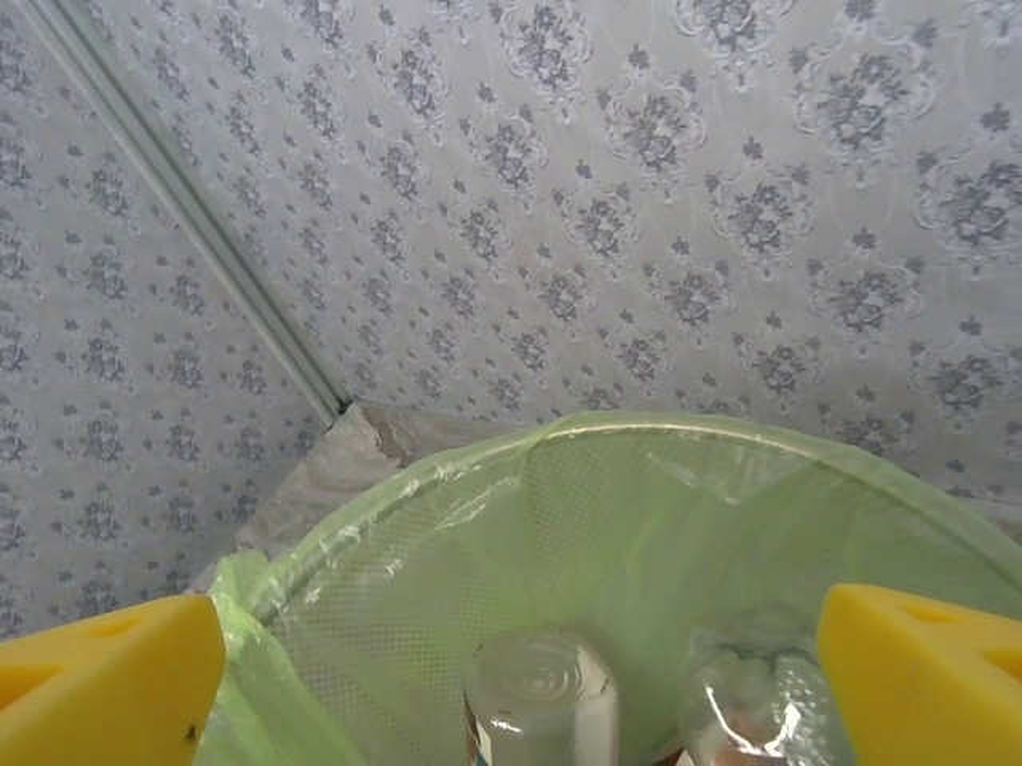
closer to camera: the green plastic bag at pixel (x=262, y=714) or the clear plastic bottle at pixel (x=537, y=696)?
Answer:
The green plastic bag.
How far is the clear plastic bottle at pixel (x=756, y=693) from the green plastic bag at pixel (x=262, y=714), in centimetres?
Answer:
Approximately 16.6 centimeters.
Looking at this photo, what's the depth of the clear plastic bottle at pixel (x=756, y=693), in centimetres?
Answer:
Approximately 20.9 centimeters.
